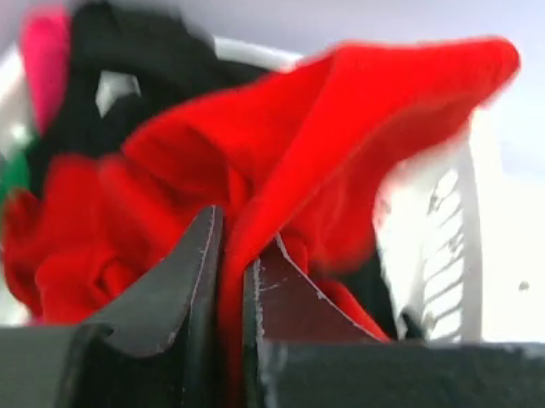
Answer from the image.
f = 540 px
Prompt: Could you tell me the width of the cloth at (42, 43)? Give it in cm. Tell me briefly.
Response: The physical width of the cloth at (42, 43) comes out to 3.6 cm.

